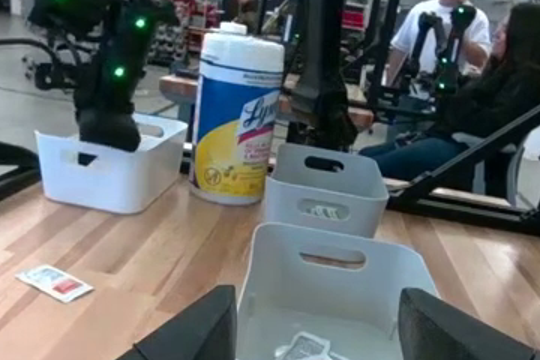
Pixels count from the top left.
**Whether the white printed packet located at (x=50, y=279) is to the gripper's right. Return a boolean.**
false

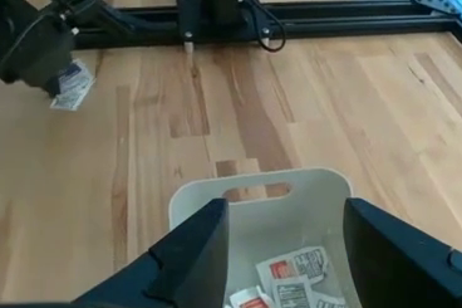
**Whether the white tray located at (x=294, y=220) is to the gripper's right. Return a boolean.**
true

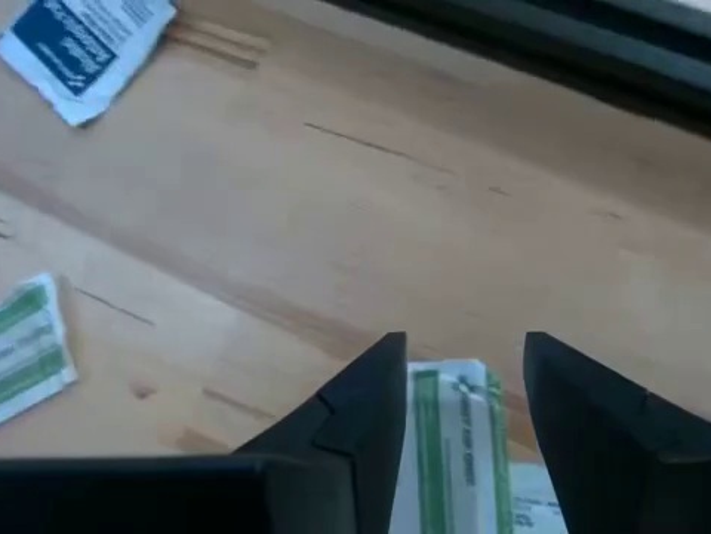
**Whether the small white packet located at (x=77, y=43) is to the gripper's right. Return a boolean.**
false

